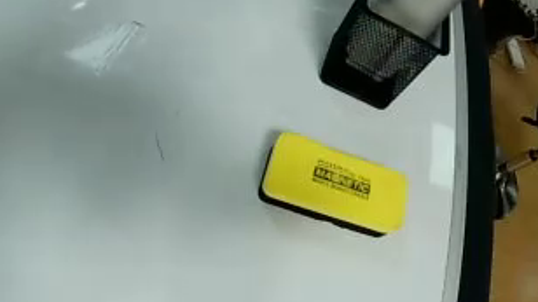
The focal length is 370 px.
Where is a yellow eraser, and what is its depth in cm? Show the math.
Pixel: (313, 178)
Opposite edges: (268, 163), (404, 209)
Size in the image = √((404 - 268)² + (209 - 163)²) = 144 px
Actual size ≈ 11.0 cm
Depth = focal length · actual size / size in the image = 370 · 11.0 / 144 = 28.3 cm
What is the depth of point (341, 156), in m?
0.280
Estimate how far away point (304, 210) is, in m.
0.279
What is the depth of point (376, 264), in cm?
28.5
